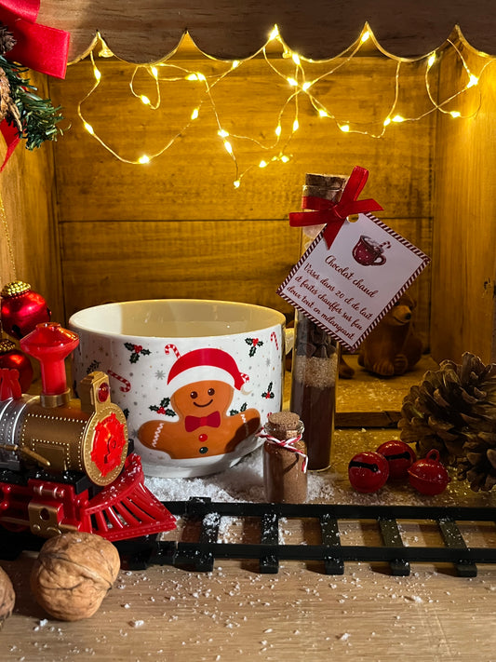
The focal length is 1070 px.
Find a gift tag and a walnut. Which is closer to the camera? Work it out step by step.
Gift tag: at (354, 278), depth ≈ 53.9 cm
Walnut: at (73, 574), depth ≈ 42.1 cm
Comparison: 42.1 < 53.9
Closer: walnut
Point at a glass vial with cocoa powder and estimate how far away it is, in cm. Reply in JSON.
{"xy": [315, 352], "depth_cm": 54.9}
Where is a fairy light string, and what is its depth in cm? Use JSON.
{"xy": [287, 109], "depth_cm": 72.4}
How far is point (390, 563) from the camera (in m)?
0.459
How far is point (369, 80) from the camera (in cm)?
72.1
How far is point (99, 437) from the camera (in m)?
0.464
